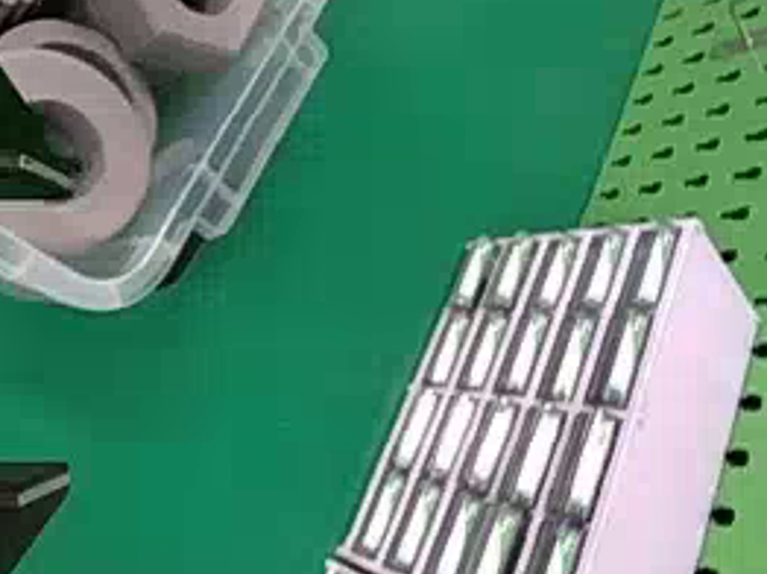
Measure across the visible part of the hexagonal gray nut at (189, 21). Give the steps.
Physical size: about 10.2 cm
Endpoints: (86, 21), (256, 21)
Apparent size = 256 - 86 = 170 px
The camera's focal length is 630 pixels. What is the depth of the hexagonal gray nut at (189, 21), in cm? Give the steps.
Depth = focal length * physical size / apparent size = 630 * 10.2 / 170 = 37.8 cm
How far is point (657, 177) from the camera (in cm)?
71.6
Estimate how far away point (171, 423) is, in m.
0.463
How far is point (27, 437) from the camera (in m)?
0.404
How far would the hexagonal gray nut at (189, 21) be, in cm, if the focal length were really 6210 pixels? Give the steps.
Depth = focal length * physical size / apparent size = 6210 * 10.2 / 170 = 372.6 cm
